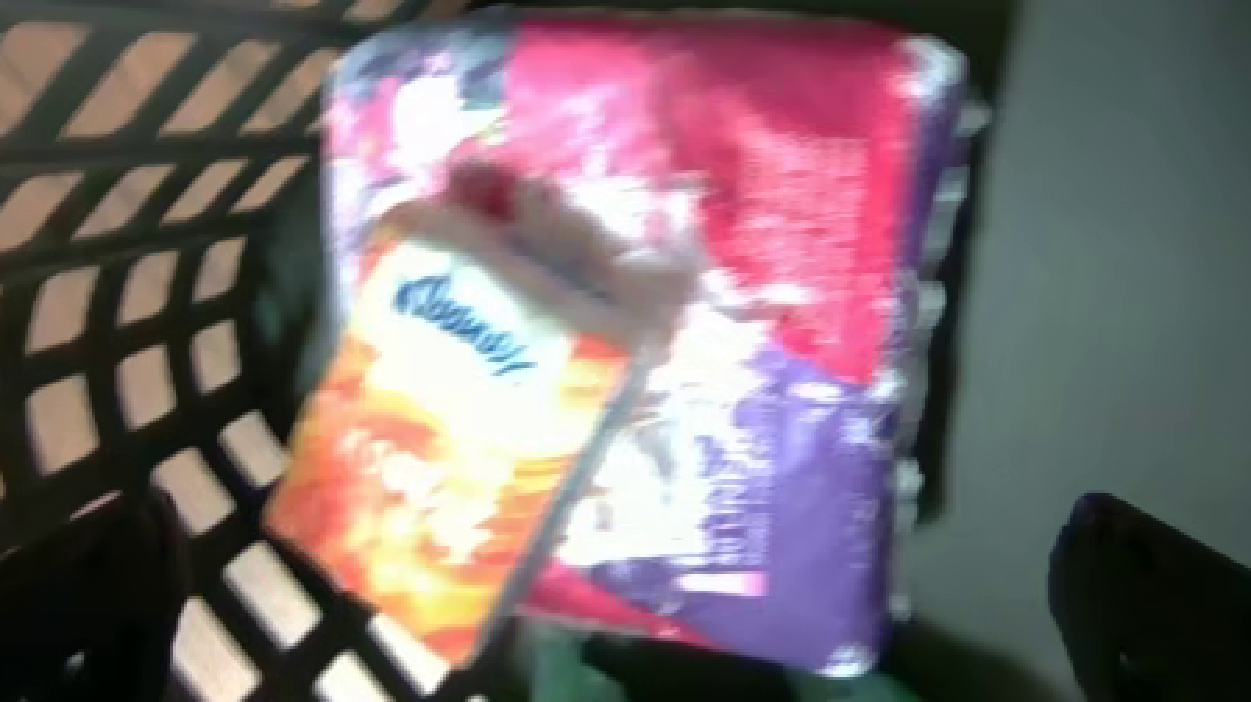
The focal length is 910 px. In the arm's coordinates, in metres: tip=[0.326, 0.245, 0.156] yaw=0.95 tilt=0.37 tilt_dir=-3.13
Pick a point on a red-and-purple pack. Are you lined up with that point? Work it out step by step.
Red-and-purple pack: at (773, 252)
Where the gripper would land: (703, 335)
Error right in the picture ~ 0.013 m
Error up in the picture ~ 0.017 m
Picture right, in the arm's axes = (cos(yaw), sin(yaw)) = (cos(0.95), sin(0.95)) = (0.582, 0.813)
Picture up, in the arm's axes = (-sin(yaw), cos(yaw)) = (-0.813, 0.582)
Move = error right * picture right + error up * picture up = 0.013 * (0.582, 0.813) + 0.017 * (-0.813, 0.582) = (-0.006, 0.020) m
Goal = tip + move = (0.326, 0.245) + (-0.006, 0.020) = (0.320, 0.265) m
Distance to move = sqrt((-0.006)**2 + 0.020**2) = 0.021 m
Lined up (within 0.02 m)? 0.021 >= 0.02, so no
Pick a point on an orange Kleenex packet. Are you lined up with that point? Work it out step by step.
Orange Kleenex packet: at (455, 430)
Where the gripper would land: (703, 335)
Error right in the picture ~ -0.042 m
Error up in the picture ~ -0.014 m
Picture right, in the arm's axes = (cos(yaw), sin(yaw)) = (cos(0.95), sin(0.95)) = (0.582, 0.813)
Picture up, in the arm's axes = (-sin(yaw), cos(yaw)) = (-0.813, 0.582)
Move = error right * picture right + error up * picture up = -0.042 * (0.582, 0.813) + (-0.014) * (-0.813, 0.582) = (-0.013, -0.042) m
Goal = tip + move = (0.326, 0.245) + (-0.013, -0.042) = (0.313, 0.203) m
Distance to move = sqrt((-0.013)**2 + (-0.042)**2) = 0.044 m
Lined up (within 0.02 m)? 0.044 >= 0.02, so no
